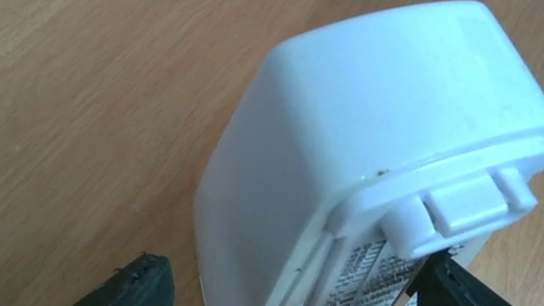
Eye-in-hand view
The distance separating the metronome seen at 379,123 from the fingertips is 1.9 inches.
